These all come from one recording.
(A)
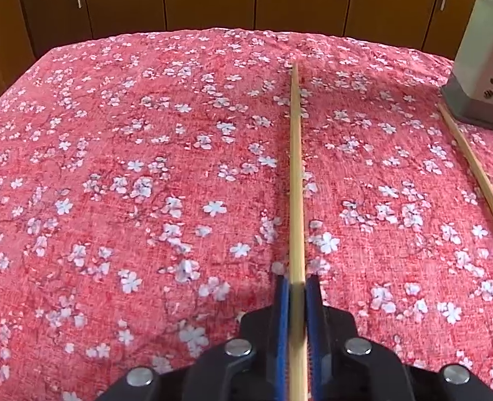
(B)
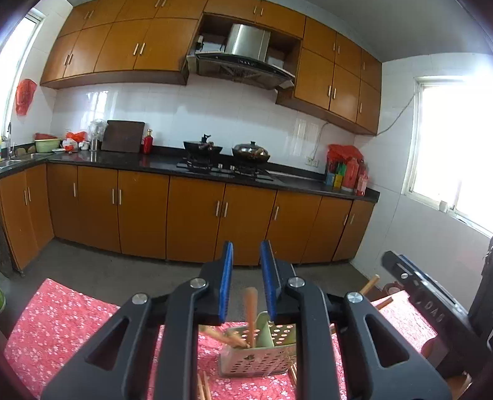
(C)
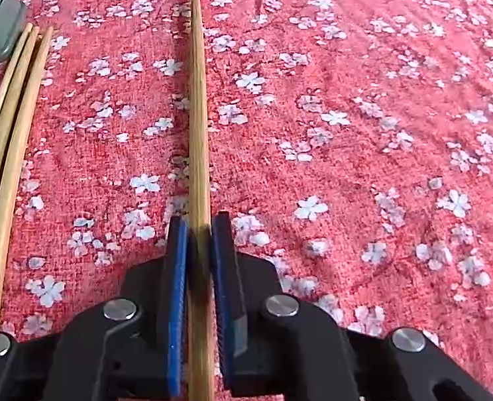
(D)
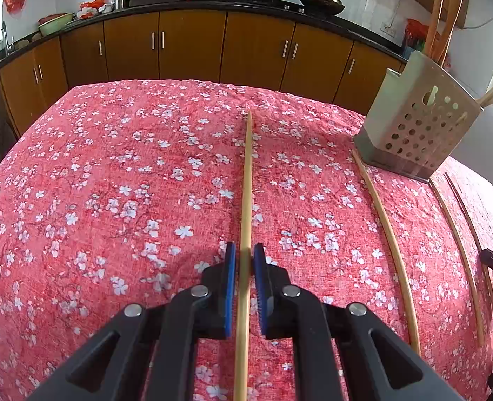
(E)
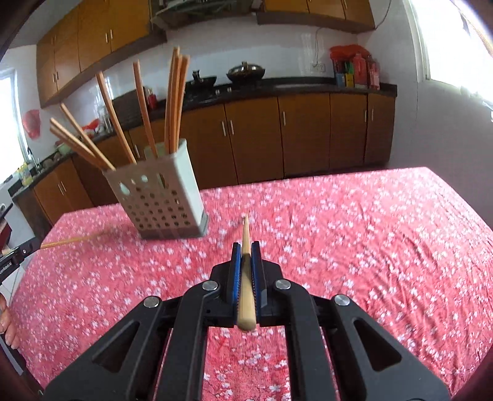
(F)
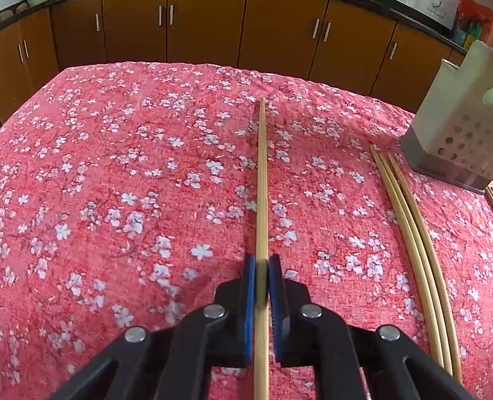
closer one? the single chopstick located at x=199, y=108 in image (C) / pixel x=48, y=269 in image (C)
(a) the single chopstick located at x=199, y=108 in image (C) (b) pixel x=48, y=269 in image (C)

(b)

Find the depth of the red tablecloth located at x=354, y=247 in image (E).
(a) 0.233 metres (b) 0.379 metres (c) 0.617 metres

(a)

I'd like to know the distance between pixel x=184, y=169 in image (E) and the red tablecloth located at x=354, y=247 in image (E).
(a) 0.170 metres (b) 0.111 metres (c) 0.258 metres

(c)

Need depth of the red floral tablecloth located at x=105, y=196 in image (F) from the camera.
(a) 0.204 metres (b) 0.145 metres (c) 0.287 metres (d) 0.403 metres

(b)

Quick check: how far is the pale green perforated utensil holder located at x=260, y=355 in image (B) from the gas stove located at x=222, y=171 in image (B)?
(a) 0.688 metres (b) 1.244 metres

(b)

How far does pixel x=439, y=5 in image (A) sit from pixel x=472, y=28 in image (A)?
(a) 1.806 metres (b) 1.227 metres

(b)

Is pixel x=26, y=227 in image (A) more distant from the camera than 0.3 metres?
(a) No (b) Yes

(a)

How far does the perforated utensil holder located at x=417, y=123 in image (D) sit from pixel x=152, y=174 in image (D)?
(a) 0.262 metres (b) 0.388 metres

(a)

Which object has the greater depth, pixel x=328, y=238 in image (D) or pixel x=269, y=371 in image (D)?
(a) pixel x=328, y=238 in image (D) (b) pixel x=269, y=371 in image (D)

(a)

